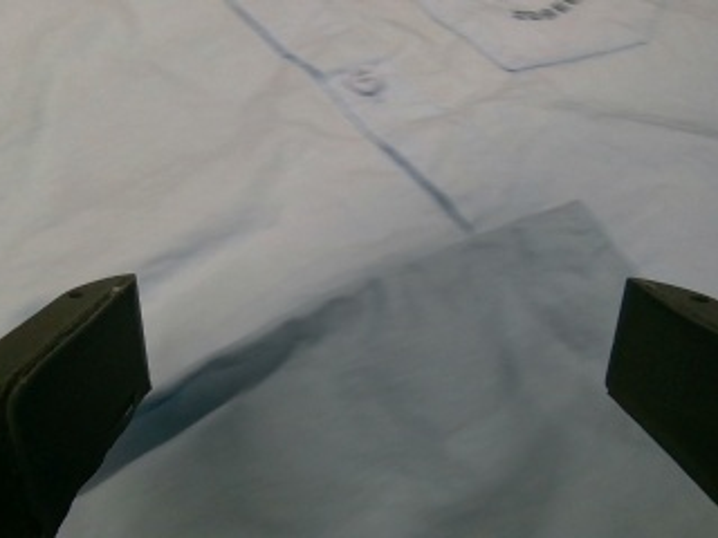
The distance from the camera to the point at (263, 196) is 14 cm.
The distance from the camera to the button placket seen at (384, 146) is 15 cm.
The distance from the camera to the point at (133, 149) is 14 cm.
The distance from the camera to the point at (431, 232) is 13 cm.
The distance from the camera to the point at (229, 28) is 17 cm.
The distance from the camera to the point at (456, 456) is 11 cm.
